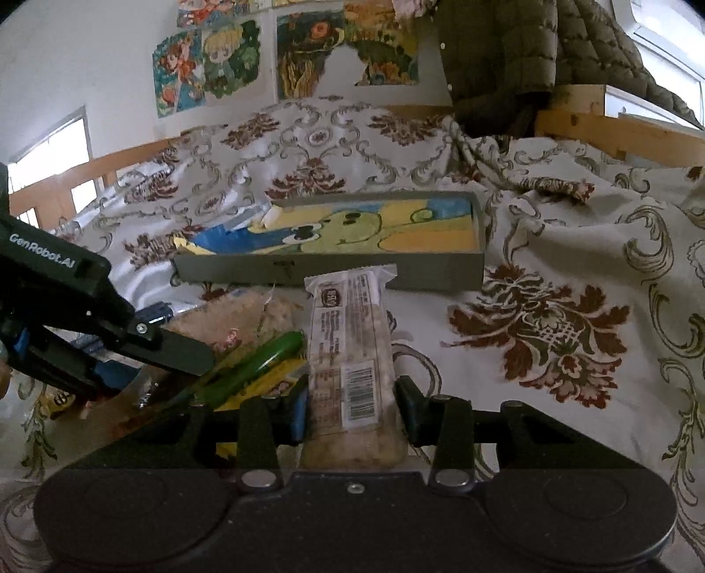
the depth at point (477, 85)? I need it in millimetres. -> 702
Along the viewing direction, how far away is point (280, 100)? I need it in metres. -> 1.059
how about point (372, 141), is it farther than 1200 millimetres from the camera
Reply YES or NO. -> NO
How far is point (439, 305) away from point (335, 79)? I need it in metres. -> 1.128
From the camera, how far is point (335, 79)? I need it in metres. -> 1.018
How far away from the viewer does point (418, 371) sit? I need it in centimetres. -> 20.6
